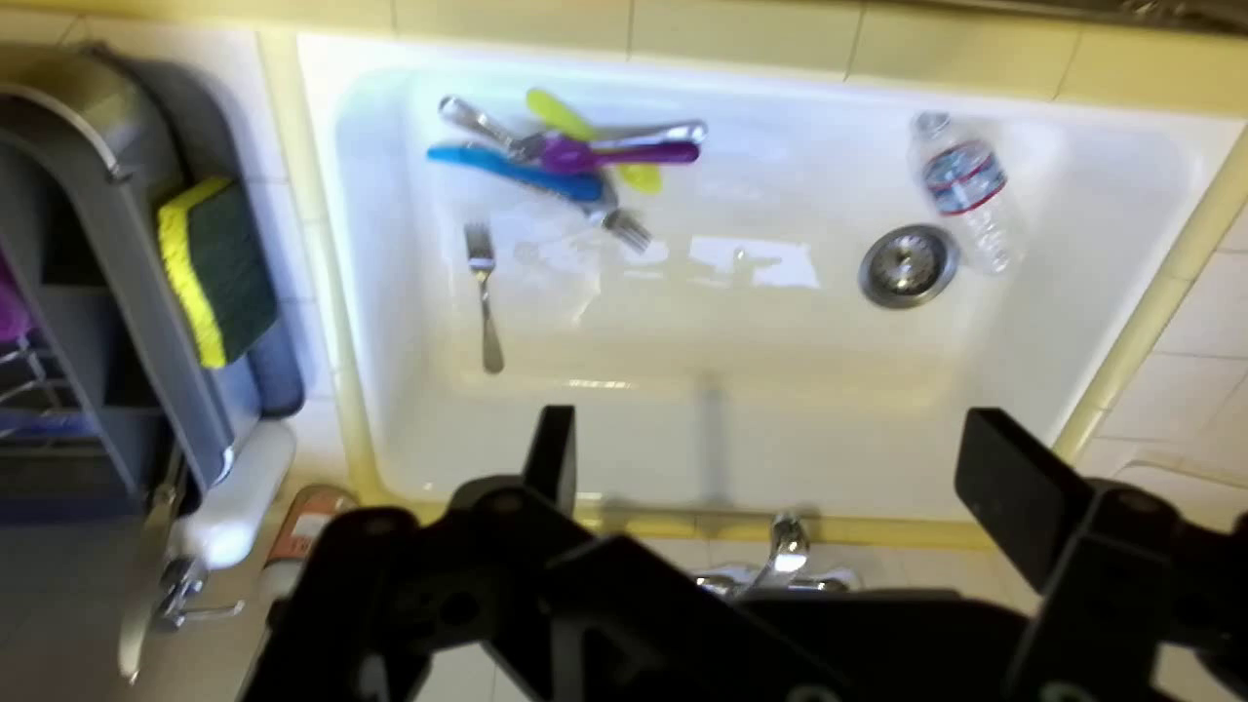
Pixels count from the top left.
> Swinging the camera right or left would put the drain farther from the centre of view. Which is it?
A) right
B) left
B) left
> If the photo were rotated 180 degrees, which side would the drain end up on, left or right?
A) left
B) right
A) left
